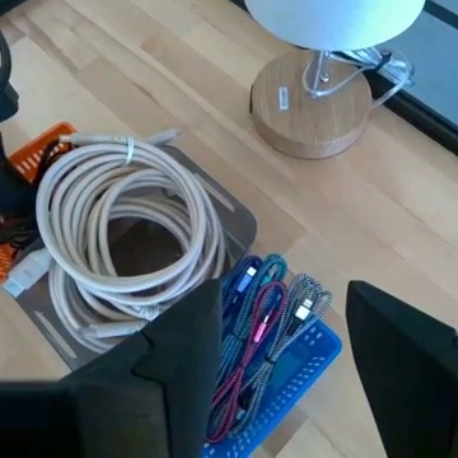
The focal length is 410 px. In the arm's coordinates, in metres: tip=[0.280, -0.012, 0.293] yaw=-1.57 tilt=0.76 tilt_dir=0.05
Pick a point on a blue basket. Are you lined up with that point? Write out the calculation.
Blue basket: pixel (314, 354)
Going straight down, the gripper lands at: (275, 372)
Error right in the picture ≈ 0.036 m
Error up in the picture ≈ 0.015 m
Picture right, in the arm's axes = (cos(yaw), sin(yaw)) = (cos(-1.57), sin(-1.57)) = (0.001, -1.000)
Picture up, in the arm's axes = (-sin(yaw), cos(yaw)) = (1.000, 0.001)
Move = error right × picture right + error up × picture up = 0.036 × (0.001, -1.000) + 0.015 × (1.000, 0.001) = (0.015, -0.036) m
Goal = tip + move = (0.280, -0.012) + (0.015, -0.036) = (0.295, -0.048) m
Distance to move = √(0.015² + (-0.036)²) = 0.039 m
Lined up (within 0.02 m)? 0.039 ≥ 0.02, so no
